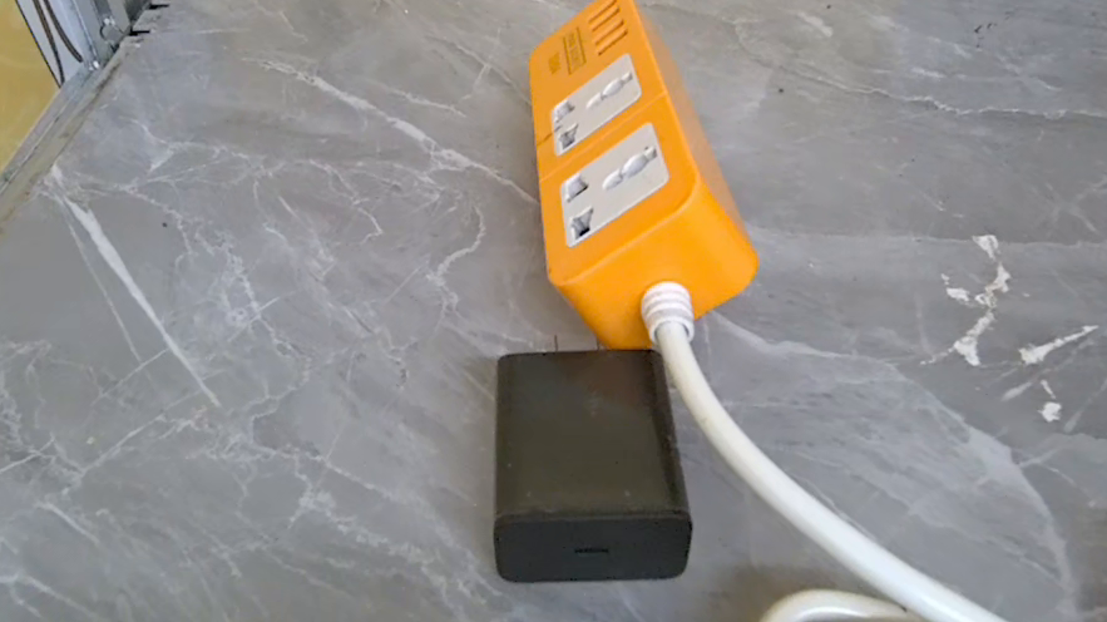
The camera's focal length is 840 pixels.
<question>I'm curious how wide the black plug is. In mm, please.</question>
<answer>Around 46 mm.</answer>
<question>the depth at the black plug, in mm?</question>
<answer>Around 207 mm.</answer>
<question>Please tell me the depth of the orange socket strip as seen from the camera. In mm, please.</question>
<answer>Around 250 mm.</answer>
